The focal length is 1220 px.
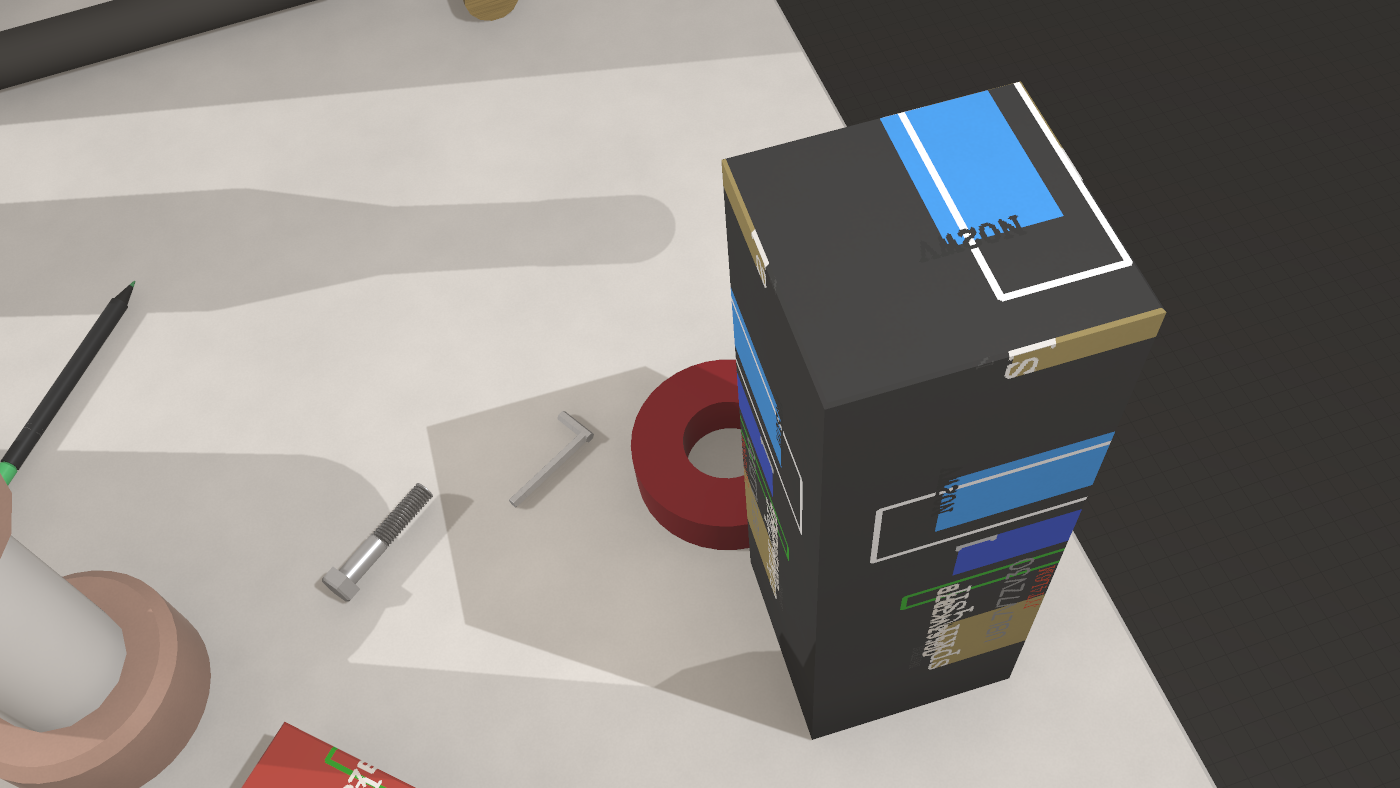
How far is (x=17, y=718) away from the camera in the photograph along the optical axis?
14.56 inches

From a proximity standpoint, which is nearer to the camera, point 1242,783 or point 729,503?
point 729,503

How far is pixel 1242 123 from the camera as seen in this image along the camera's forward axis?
4.610 ft

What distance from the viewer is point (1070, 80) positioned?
1460mm

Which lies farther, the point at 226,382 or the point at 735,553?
the point at 226,382

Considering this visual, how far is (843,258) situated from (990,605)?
0.140 metres

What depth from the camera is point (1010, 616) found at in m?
0.354

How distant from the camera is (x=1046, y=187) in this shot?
0.251 m

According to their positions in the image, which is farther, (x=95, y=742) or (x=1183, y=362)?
(x=1183, y=362)

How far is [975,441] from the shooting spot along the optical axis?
0.256 m

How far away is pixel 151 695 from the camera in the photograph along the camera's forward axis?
387 mm

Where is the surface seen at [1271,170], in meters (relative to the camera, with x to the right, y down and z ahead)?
(0.637, -0.249, 1.365)

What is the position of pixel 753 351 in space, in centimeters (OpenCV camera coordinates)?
(1.3, -1.0, 29.2)

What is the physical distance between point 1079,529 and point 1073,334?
96.8cm

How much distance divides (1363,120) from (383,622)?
1355 millimetres

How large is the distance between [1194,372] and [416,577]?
0.995 m

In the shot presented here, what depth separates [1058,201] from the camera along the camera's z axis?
249mm
